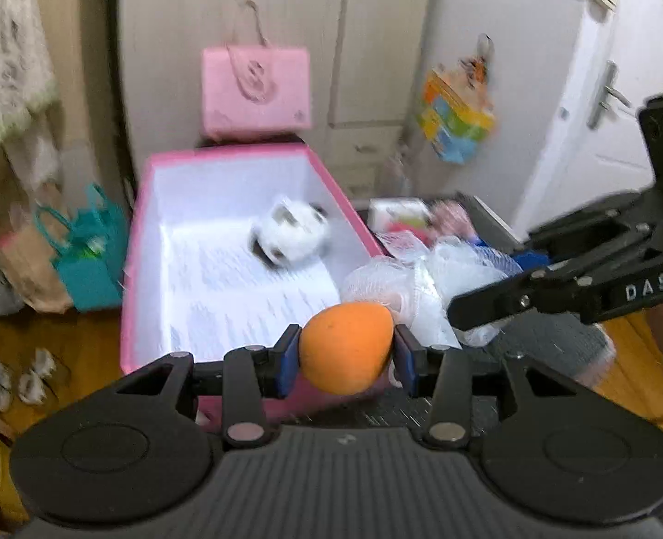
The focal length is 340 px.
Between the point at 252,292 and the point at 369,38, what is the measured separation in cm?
106.0

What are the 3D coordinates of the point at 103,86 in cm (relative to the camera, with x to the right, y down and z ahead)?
(-84.5, -65.1, 92.3)

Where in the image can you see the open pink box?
(156,198)

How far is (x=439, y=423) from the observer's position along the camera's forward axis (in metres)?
0.064

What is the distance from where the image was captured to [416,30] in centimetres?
103.8

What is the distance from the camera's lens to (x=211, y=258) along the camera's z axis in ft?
1.332

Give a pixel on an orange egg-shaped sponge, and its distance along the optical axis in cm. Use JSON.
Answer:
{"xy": [347, 348], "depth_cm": 13.0}

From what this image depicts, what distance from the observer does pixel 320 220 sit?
381 millimetres

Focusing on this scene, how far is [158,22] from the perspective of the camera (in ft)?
2.282

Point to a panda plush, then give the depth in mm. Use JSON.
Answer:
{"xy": [292, 239], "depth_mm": 363}

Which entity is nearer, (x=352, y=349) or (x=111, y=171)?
(x=352, y=349)

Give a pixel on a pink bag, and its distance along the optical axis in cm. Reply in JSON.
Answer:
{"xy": [257, 89], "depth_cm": 87.5}

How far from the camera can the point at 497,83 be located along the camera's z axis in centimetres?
84.2

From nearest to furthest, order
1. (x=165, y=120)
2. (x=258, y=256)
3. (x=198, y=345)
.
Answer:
(x=198, y=345), (x=258, y=256), (x=165, y=120)

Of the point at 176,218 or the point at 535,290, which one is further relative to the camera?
the point at 176,218

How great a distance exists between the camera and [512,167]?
88.0 centimetres

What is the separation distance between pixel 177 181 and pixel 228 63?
650 mm

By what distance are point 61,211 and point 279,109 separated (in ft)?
2.624

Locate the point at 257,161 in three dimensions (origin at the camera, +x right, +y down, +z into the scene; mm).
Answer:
(-94, -133, 408)

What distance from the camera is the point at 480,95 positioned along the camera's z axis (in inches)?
35.06

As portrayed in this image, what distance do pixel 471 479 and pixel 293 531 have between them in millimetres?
29
